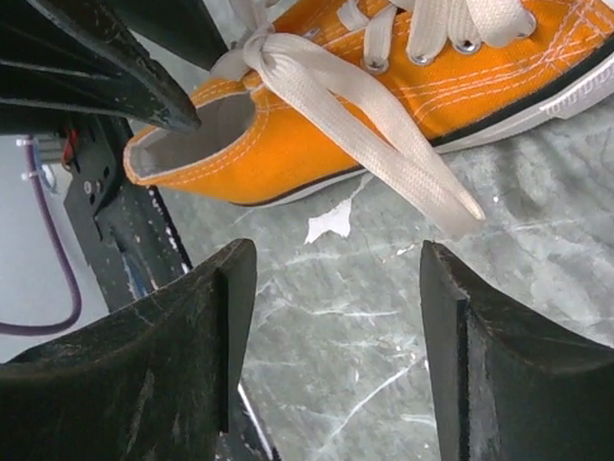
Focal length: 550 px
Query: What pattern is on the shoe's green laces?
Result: The shoe's laces are plain white, not green, and have no obvious pattern.
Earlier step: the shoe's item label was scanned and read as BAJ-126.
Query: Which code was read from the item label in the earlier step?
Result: The code read from the item label was BAJ-126.
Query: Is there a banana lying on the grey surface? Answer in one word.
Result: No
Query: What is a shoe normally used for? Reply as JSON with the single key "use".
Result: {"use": "covering and protecting the foot"}
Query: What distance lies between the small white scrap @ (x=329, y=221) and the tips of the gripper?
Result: 12.3 cm
